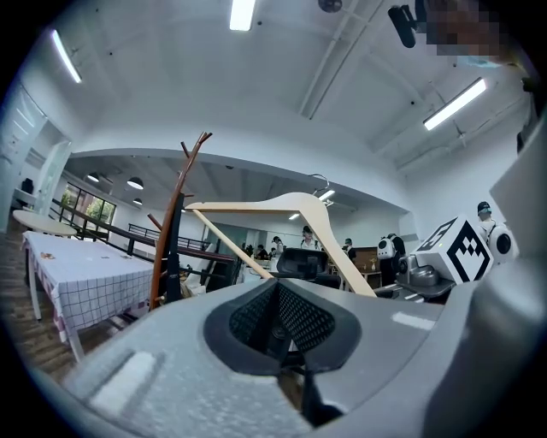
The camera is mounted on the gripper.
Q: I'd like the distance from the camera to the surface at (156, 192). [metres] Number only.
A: 4.99
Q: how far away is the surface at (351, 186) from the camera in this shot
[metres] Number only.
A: 1.77
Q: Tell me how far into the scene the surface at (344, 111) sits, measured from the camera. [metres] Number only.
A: 1.71
